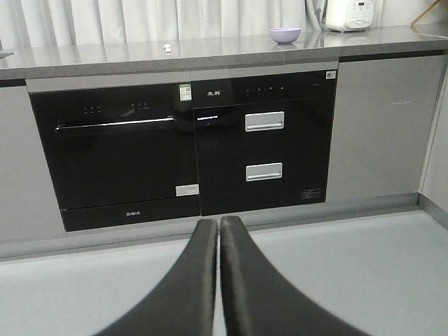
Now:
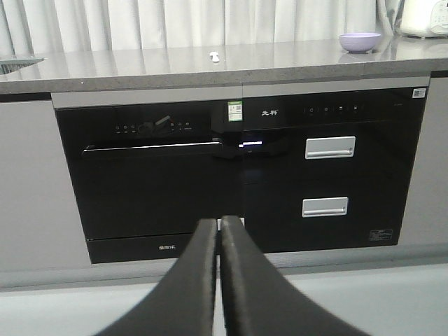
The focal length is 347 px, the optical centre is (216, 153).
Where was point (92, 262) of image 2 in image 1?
[66, 230]
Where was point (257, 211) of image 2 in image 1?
[209, 178]
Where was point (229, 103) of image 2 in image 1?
[180, 86]
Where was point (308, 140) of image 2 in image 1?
[246, 115]
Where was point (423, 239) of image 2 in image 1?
[346, 196]
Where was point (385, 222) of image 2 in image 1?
[313, 182]
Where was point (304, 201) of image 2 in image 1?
[247, 167]
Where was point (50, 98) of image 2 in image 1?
[24, 84]
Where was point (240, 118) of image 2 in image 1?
[190, 98]
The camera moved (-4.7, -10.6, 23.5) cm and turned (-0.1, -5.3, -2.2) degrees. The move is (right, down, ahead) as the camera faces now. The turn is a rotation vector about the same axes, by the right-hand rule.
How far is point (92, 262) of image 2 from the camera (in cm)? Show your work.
Match in image 1: (66, 230)
Lens distortion: small
Without the rotation = (66, 230) rotated by (0.1, 5.3, 2.2) degrees = (100, 222)
Shift in y = 222 - 262 = -40 px
Pixels from centre = 222 - 153 = 69 px
Depth = (focal length * move down - pixels from centre * move ahead) / shift = (347 * (-10.6) - 69 * 23.5) / (-40) = (-3678.2 - 1621.5) / (-40) = -5299.7 / (-40) = 132.5 cm
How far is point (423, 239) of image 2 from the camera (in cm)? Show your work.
Match in image 1: (346, 196)
Lens distortion: small
Without the rotation = (346, 196) rotated by (0.1, 5.3, 2.2) degrees = (382, 203)
Shift in x = 382 - 423 = -41 px
Pixels from centre = 382 - 216 = 166 px
Depth = (focal length * move right - pixels from centre * move ahead) / shift = (347 * (-4.7) - 166 * 23.5) / (-41) = (-1630.9 - 3901) / (-41) = -5531.9 / (-41) = 134.9 cm
